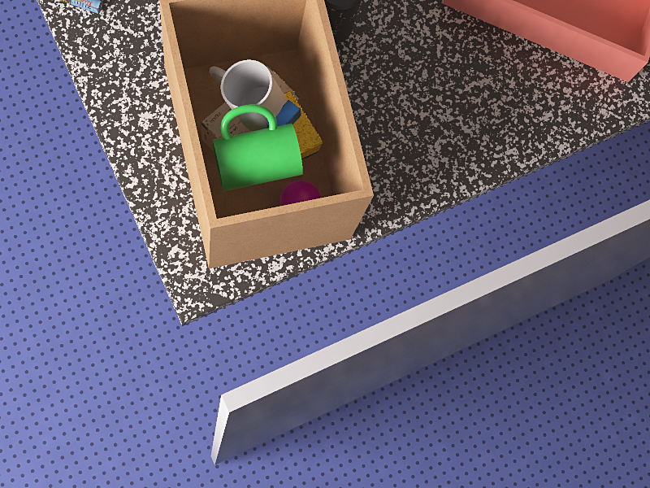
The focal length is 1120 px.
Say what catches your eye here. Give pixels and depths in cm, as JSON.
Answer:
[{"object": "mug", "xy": [249, 90], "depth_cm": 146.6}]

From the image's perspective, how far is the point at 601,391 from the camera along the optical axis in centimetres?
245.2

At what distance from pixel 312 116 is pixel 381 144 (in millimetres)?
106

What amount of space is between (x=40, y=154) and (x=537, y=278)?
4.619 ft

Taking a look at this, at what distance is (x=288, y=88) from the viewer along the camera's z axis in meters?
1.521

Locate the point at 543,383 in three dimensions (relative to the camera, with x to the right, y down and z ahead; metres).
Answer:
(0.476, 0.304, 2.442)

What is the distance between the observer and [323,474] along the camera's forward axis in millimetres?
2345

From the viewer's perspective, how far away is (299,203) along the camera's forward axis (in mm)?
1334

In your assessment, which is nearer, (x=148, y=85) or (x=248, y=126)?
(x=248, y=126)

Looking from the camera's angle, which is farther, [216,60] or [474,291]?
[216,60]

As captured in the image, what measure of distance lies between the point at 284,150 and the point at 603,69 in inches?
22.15

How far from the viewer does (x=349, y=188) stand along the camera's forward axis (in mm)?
1433

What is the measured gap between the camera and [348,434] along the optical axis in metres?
2.370

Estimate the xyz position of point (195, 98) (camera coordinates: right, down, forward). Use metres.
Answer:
(-0.183, -0.205, 1.580)

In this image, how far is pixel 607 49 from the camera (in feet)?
5.247

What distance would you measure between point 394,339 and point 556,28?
0.597m

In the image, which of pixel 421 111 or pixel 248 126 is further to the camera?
pixel 421 111

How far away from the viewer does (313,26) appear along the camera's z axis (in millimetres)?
1454
